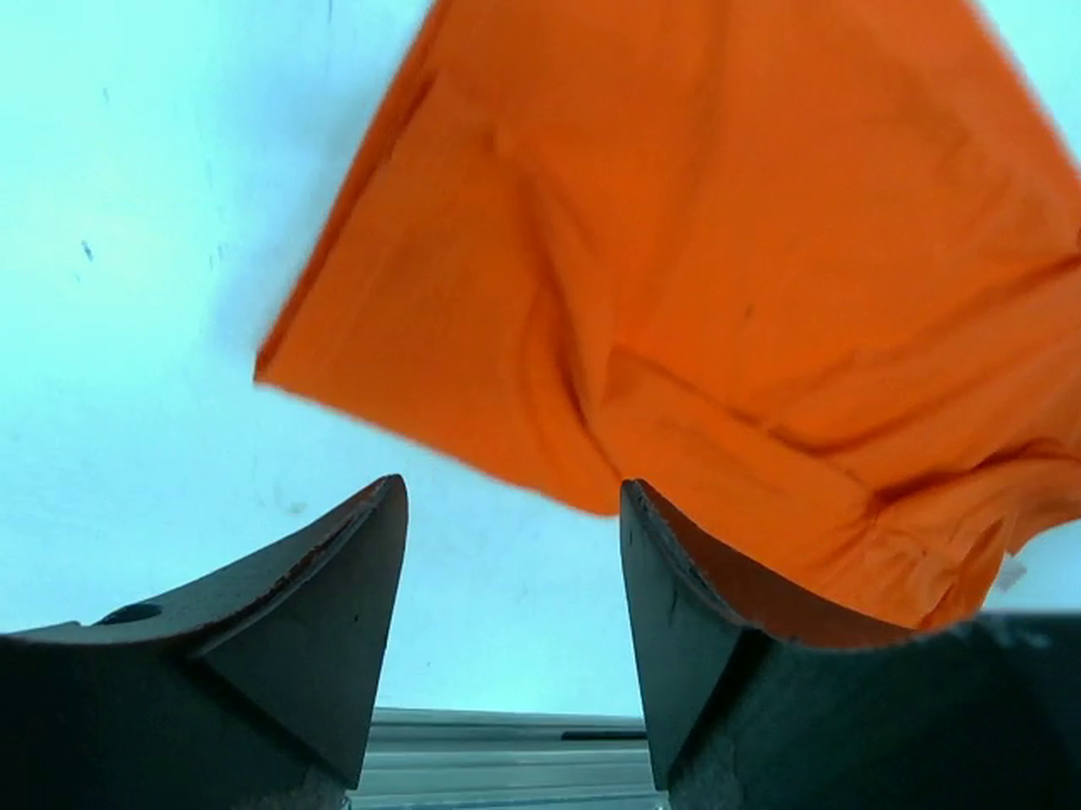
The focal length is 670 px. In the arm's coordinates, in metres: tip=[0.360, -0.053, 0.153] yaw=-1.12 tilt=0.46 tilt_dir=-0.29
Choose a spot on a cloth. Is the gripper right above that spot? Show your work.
Cloth: pixel (740, 253)
Going straight down, the gripper lands at: (418, 282)
Gap right in the picture ~ 0.146 m
Gap up in the picture ~ -0.004 m
Picture right, in the arm's axes = (cos(yaw), sin(yaw)) = (cos(-1.12), sin(-1.12)) = (0.436, -0.900)
Picture up, in the arm's axes = (-sin(yaw), cos(yaw)) = (0.900, 0.436)
Move = gap right * picture right + gap up * picture up = 0.146 * (0.436, -0.900) + (-0.004) * (0.900, 0.436) = (0.060, -0.133) m
Target = tip + move = (0.360, -0.053) + (0.060, -0.133) = (0.420, -0.186) m
Distance to move = sqrt(0.060**2 + (-0.133)**2) = 0.146 m
Lined up (within 0.02 m)? 0.146 >= 0.02, so no
